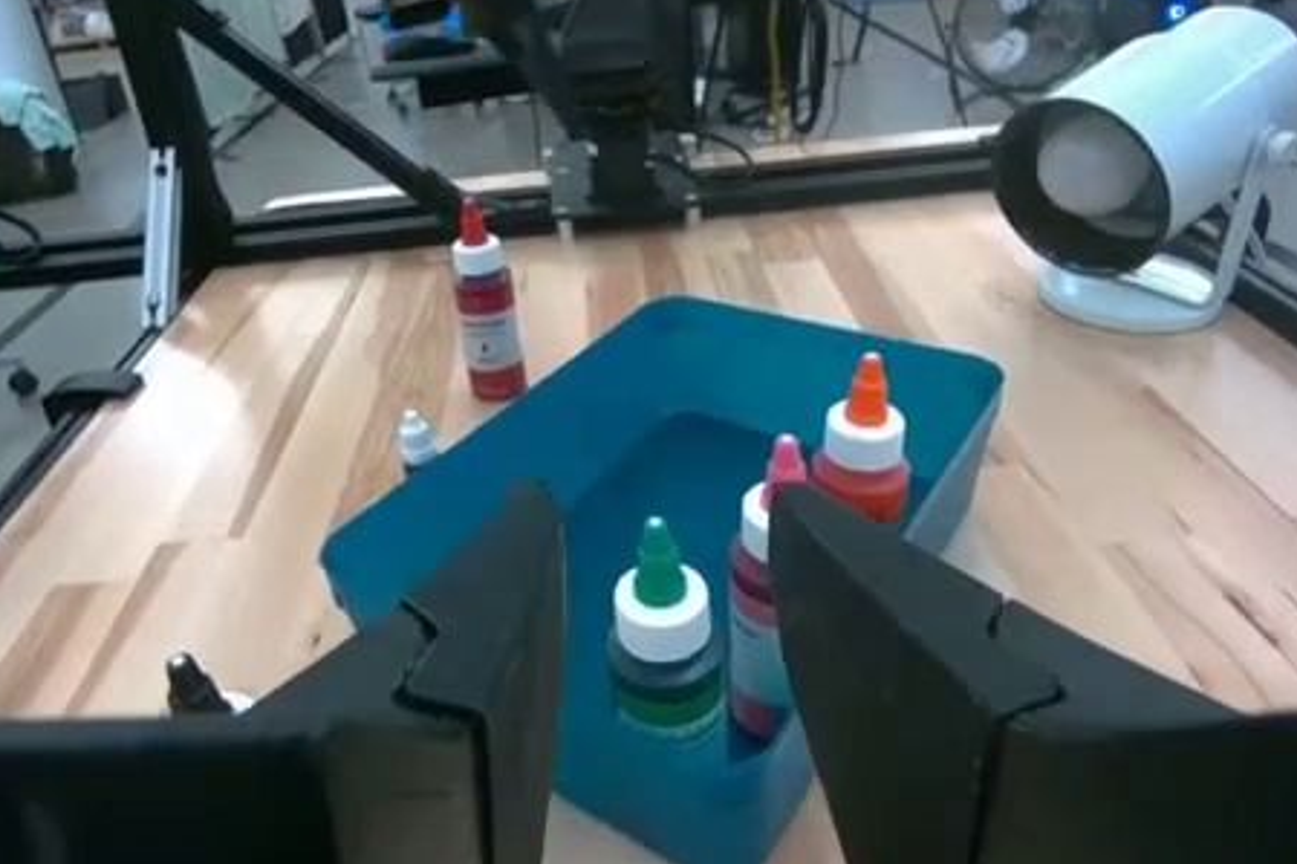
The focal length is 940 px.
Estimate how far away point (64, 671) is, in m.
0.404
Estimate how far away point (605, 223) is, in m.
0.796
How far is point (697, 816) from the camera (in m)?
0.272
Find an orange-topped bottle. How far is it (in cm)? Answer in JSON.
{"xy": [859, 463], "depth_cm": 32.9}
